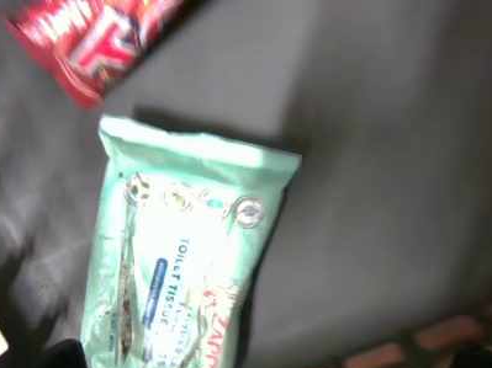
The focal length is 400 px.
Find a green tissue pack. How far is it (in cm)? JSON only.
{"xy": [181, 266], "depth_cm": 17.8}
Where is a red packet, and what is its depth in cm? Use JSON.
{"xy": [96, 36], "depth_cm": 16.0}
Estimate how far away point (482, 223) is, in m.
0.193
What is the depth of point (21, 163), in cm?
19.1
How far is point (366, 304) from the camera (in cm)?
20.1
